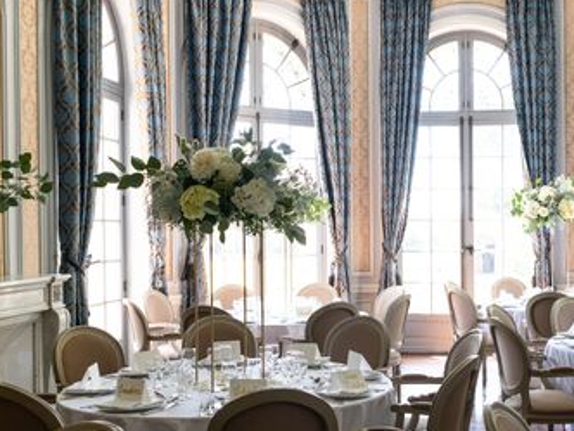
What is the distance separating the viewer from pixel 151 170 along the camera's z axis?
4052mm

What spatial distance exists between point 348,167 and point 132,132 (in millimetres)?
2602

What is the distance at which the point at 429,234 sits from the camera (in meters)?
10.4

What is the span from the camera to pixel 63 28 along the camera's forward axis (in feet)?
21.3

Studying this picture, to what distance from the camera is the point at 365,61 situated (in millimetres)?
10109

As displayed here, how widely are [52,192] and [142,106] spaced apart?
1.96 m

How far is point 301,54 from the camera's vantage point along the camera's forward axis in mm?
10238

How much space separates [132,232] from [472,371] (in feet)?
16.1

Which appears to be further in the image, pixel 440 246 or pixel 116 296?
pixel 440 246

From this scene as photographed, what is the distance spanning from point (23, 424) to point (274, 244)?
22.2ft

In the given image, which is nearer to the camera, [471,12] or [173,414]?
[173,414]

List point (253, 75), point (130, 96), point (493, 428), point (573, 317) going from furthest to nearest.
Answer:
point (253, 75) > point (130, 96) > point (573, 317) > point (493, 428)

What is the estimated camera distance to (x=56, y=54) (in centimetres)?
651

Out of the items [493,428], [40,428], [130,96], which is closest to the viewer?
[493,428]

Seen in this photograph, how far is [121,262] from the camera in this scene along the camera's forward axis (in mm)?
8161

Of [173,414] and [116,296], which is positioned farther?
[116,296]

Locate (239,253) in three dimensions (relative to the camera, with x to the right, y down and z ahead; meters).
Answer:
(-0.51, 0.41, 9.74)

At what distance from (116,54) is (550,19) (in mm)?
4734

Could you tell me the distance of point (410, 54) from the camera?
9.99 meters

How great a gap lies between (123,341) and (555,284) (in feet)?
15.6

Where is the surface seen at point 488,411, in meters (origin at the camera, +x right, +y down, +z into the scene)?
(0.64, 0.62, 2.77)

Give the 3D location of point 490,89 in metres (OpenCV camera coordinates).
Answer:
(2.39, -1.49, 10.32)

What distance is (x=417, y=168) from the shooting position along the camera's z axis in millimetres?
10414
